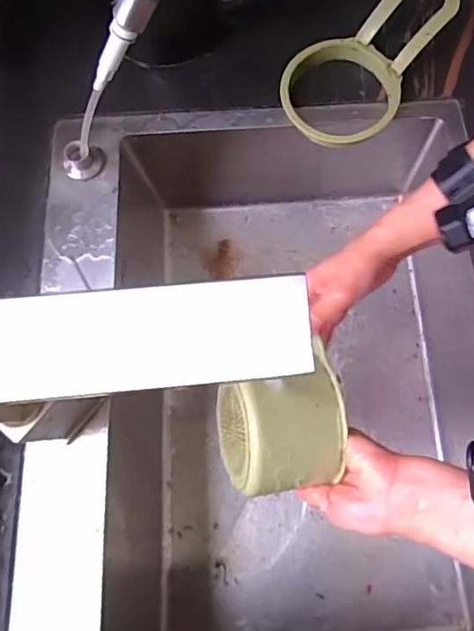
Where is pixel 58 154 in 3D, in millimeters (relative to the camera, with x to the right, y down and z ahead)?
(-184, -181, 566)

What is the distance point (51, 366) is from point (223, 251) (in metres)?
0.582

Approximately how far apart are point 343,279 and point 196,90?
1.012ft

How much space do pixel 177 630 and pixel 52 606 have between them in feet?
0.475

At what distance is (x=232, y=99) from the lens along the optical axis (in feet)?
1.966

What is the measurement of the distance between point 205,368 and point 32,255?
0.442 m

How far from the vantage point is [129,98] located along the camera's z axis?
0.571 m

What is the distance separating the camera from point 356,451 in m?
0.430

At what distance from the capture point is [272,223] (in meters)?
0.732

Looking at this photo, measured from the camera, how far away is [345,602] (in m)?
0.650

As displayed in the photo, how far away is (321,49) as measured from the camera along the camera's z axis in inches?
20.90

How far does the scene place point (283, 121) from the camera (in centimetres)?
54.3

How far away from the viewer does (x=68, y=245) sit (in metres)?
0.548

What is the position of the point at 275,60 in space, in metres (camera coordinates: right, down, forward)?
(0.047, -0.309, 0.578)

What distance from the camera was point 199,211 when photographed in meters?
0.741

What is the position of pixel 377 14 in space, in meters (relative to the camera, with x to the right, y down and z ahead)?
(0.154, -0.333, 0.507)

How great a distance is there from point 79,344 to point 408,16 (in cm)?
58.9

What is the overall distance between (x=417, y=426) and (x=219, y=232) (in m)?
0.367
